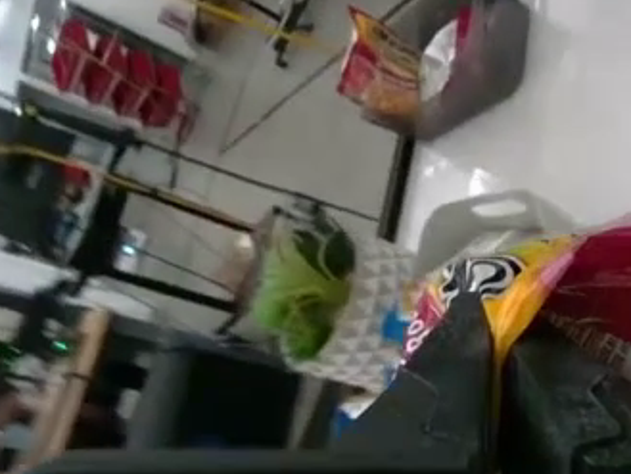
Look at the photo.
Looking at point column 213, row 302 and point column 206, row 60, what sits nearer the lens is point column 213, row 302.
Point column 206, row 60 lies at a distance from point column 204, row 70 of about 0.09 m.
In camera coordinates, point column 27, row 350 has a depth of 3.16 m.
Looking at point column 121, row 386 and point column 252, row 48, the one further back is point column 252, row 48.
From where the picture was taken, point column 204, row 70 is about 5.73 m away.
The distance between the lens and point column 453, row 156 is 0.68 m.
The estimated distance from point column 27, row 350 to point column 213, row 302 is 0.84 m.
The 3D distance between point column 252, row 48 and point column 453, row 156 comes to 5.37 m.
